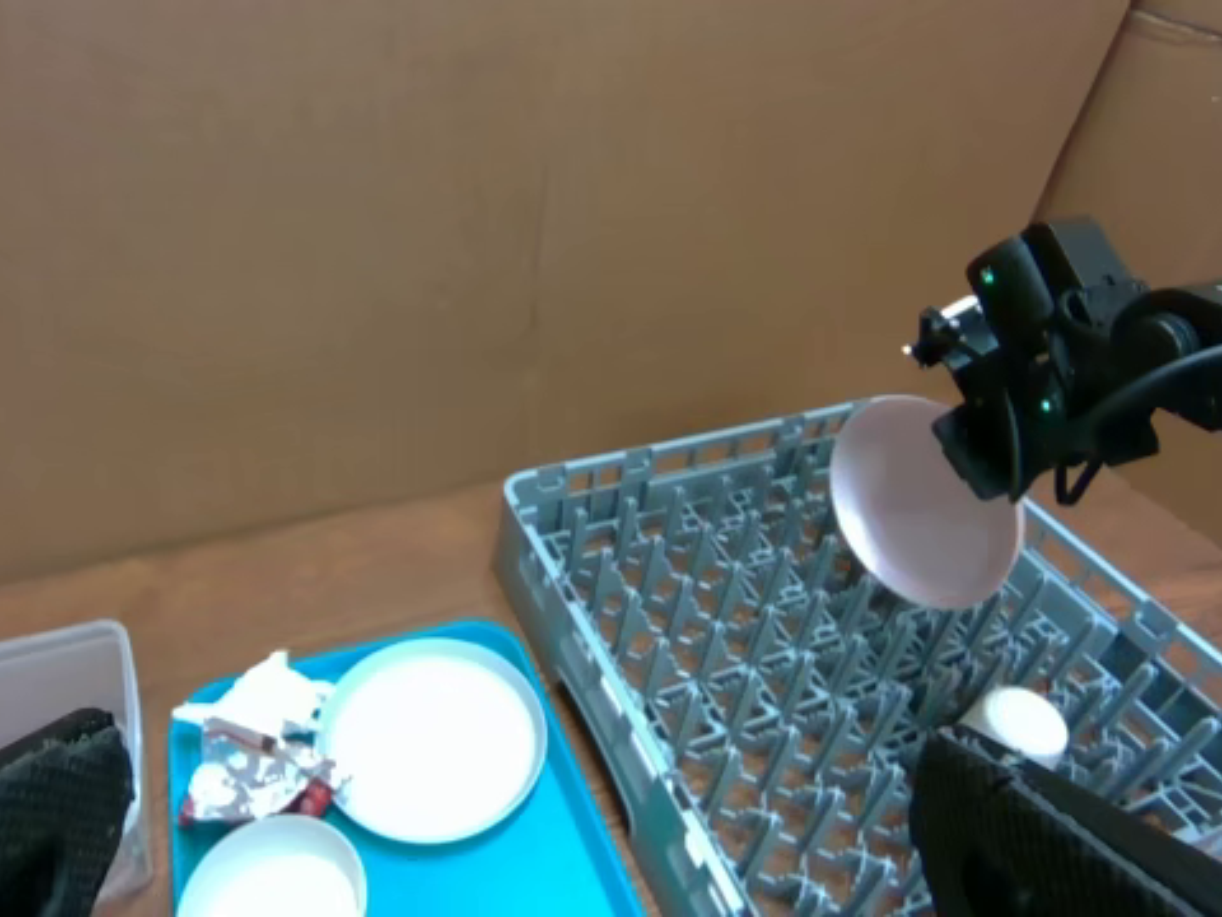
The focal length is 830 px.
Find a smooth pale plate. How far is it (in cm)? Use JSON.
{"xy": [431, 734], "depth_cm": 68.7}
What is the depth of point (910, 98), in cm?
82.8
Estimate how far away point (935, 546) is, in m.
0.664
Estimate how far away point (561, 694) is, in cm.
73.0
